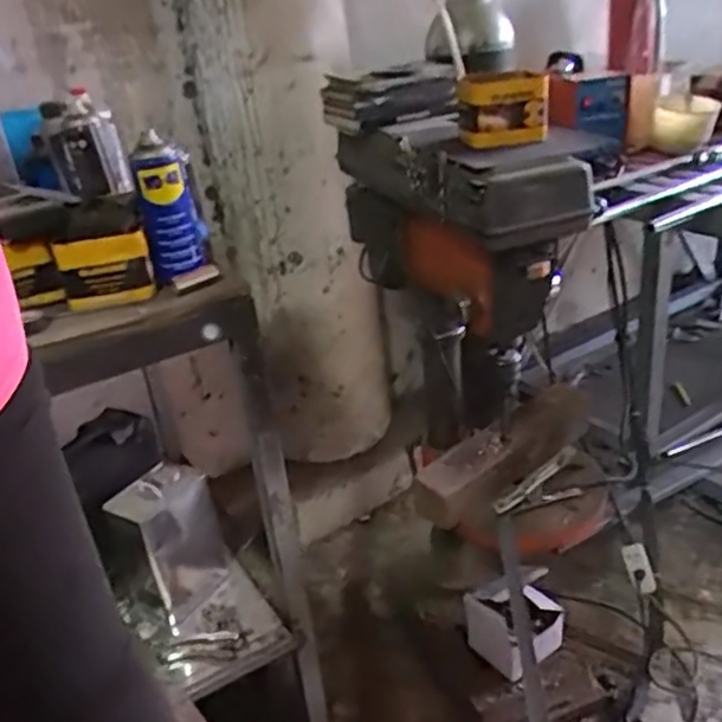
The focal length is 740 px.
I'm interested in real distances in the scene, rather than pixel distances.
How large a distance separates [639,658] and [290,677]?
0.781 metres

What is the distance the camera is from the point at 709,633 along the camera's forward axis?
1.773m

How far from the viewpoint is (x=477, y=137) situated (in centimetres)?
115.7

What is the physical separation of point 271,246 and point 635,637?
1.296 meters

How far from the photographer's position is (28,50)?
5.159 ft

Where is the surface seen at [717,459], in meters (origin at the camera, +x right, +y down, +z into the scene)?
(1.058, 0.293, 2.195)

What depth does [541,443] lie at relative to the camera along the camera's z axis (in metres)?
1.392

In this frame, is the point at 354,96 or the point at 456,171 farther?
the point at 354,96

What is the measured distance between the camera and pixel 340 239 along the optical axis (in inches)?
75.54

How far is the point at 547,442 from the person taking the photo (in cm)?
140.5

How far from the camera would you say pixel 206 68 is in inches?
69.59

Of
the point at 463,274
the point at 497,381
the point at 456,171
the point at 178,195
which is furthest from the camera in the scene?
the point at 497,381

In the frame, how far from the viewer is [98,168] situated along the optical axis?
1.204 m

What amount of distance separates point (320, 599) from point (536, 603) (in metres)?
0.573

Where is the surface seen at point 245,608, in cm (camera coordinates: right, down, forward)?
(-20.9, 44.8, 133.8)

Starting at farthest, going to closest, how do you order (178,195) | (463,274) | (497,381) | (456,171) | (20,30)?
(20,30) > (497,381) > (463,274) > (456,171) > (178,195)

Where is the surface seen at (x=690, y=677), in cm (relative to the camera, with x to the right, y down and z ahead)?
(70.6, 67.8, 158.5)

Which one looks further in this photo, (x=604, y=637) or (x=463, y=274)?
(x=604, y=637)

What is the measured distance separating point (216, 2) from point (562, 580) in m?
1.590

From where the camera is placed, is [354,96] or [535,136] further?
[354,96]

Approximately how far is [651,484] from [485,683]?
71.8 cm

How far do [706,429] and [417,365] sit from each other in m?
0.900

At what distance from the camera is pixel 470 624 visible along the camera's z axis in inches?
60.80
